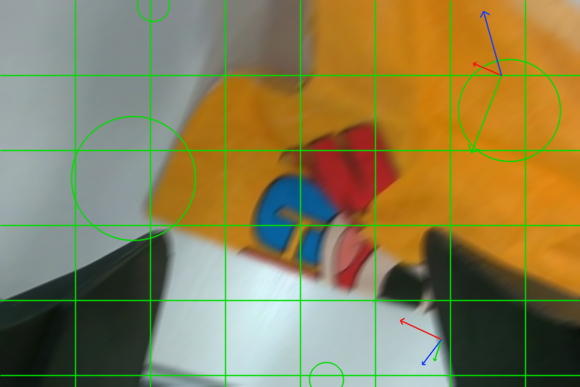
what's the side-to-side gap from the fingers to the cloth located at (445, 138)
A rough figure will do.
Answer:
Should be 12 centimetres right.
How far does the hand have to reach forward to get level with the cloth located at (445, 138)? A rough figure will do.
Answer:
The cloth located at (445, 138) is 17 centimetres ahead.
